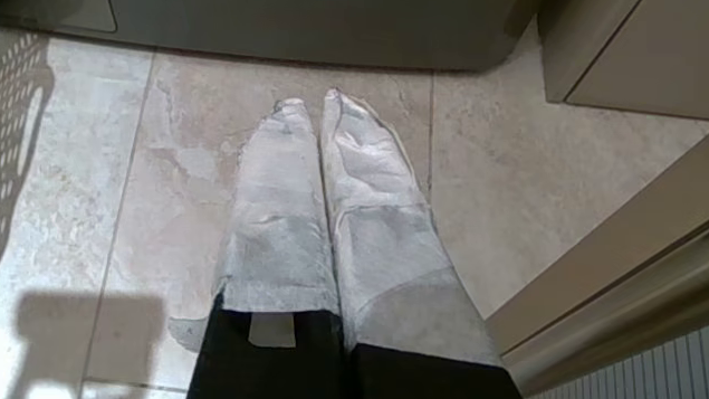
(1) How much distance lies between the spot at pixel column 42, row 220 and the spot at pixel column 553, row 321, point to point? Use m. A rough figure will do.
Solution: 0.52 m.
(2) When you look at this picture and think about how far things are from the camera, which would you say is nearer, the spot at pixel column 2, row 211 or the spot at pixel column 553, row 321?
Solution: The spot at pixel column 553, row 321.
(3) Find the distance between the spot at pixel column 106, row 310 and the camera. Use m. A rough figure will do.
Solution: 0.71 m.
